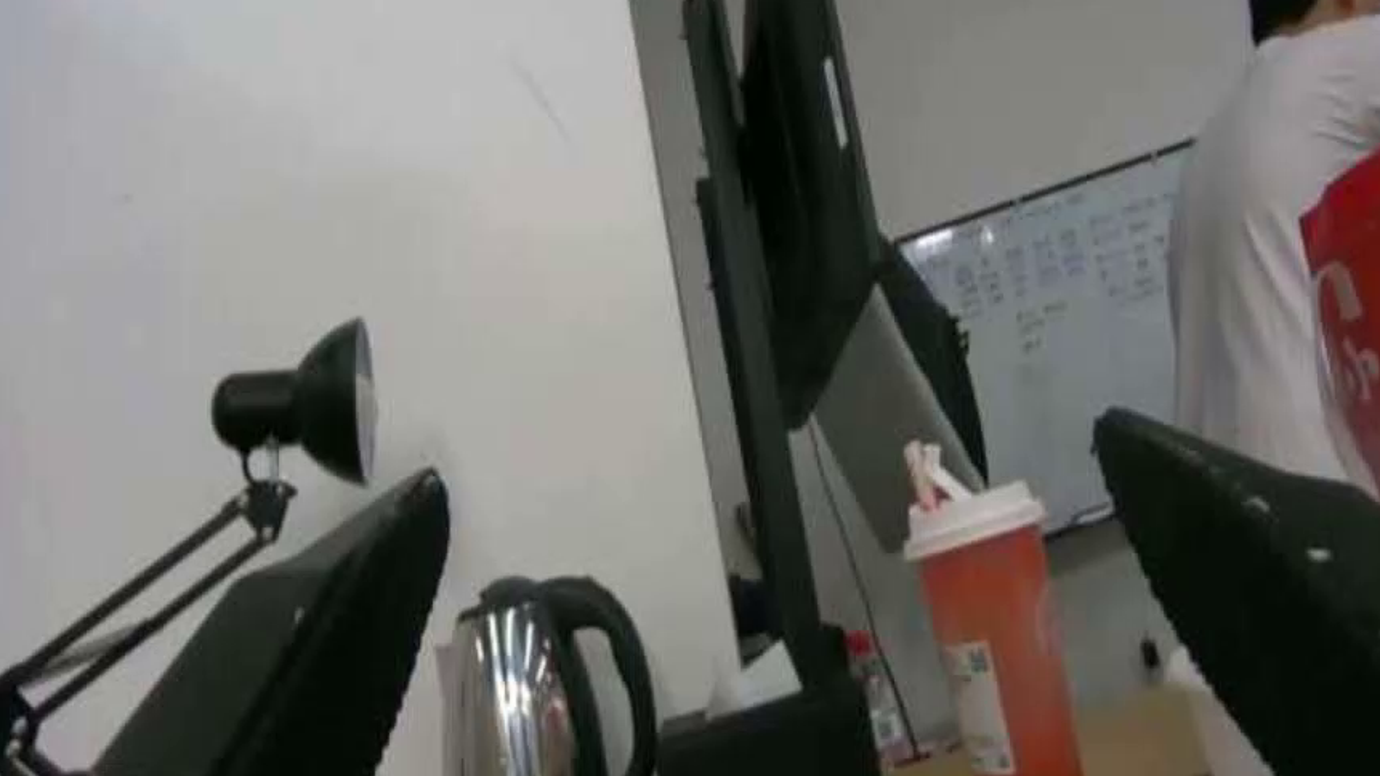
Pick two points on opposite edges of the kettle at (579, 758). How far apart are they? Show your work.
True span ≈ 19.8 cm
Edges: (446, 762), (655, 756)
Apparent span = √((655 - 446)² + (762 - 756)²) = 209 px
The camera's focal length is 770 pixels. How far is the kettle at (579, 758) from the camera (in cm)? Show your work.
Distance = focal length × true span / apparent span = 770 × 19.8 / 209 = 72.9 cm
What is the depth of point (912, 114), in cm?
284.6
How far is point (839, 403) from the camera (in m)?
1.860
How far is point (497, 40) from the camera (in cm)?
92.9
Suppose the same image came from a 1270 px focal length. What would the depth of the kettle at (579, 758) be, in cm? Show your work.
Distance = focal length × true span / apparent span = 1270 × 19.8 / 209 = 120.3 cm
